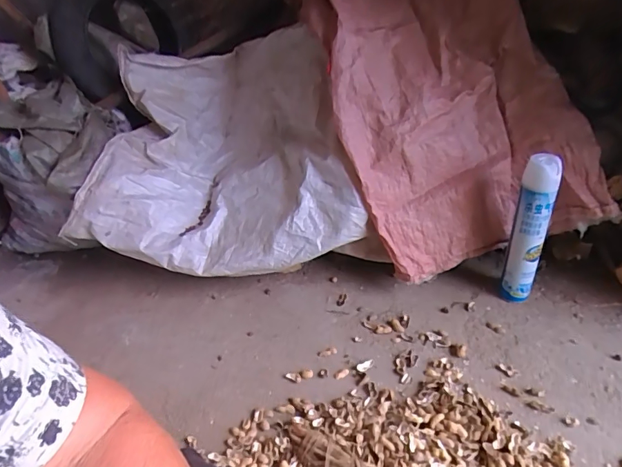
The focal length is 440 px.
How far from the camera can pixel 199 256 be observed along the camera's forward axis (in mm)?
1066

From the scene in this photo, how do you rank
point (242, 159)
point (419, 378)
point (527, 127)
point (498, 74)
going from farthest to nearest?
1. point (242, 159)
2. point (498, 74)
3. point (527, 127)
4. point (419, 378)

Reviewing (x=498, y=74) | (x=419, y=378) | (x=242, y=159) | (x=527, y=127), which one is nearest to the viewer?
(x=419, y=378)

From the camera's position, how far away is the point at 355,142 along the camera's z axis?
1013mm

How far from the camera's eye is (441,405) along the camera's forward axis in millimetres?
773

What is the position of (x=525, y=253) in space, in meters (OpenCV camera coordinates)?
(0.461, 0.042, 0.941)

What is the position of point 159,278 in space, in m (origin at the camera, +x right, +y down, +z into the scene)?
(-0.416, 0.122, 1.200)

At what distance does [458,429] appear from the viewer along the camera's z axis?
738 millimetres

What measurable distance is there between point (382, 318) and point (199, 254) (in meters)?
0.465

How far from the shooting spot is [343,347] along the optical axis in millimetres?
948

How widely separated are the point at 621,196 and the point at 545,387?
48.7cm

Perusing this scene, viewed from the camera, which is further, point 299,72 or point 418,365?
point 299,72

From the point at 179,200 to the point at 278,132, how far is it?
31.5 centimetres

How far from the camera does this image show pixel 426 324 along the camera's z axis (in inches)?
38.46

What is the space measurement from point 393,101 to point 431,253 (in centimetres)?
37.9

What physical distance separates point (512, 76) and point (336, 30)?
44.6cm

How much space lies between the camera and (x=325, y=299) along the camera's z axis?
108.4 cm

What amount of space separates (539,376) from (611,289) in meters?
0.333

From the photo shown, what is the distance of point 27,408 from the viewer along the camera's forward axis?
0.691ft

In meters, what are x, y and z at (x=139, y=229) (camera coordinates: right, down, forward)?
(-0.420, -0.011, 1.066)

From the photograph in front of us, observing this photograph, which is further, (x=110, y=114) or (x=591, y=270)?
(x=110, y=114)

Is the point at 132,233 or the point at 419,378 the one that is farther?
the point at 132,233

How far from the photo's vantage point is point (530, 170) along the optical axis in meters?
0.886
